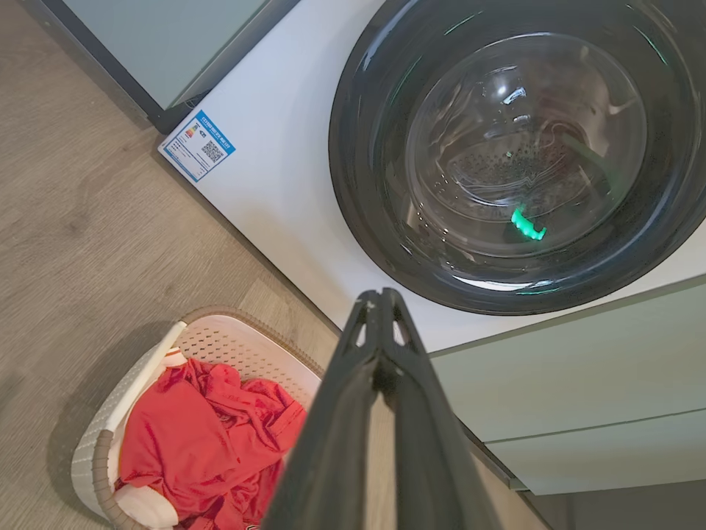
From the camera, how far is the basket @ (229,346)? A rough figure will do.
Close to 48 centimeters.
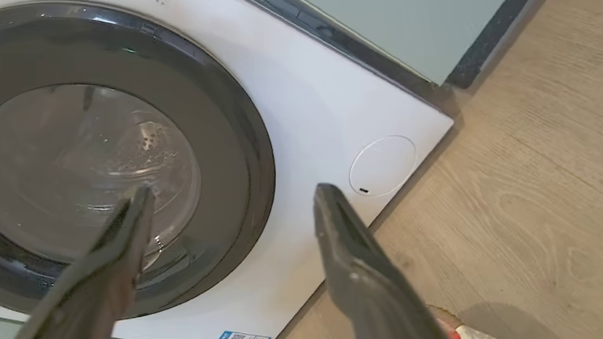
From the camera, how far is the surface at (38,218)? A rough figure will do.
Close to 52 centimeters.
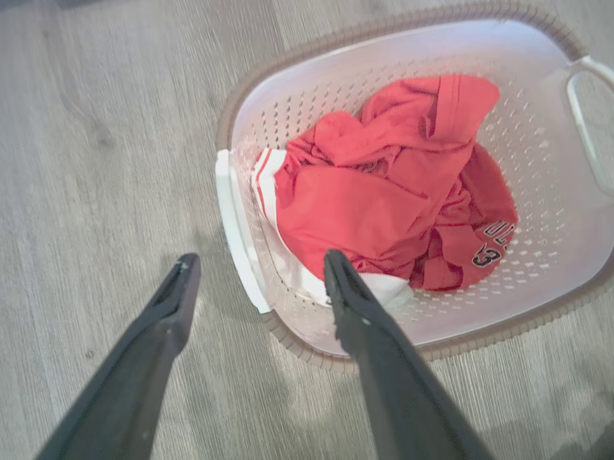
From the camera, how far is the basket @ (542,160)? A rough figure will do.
Close to 30 centimeters.
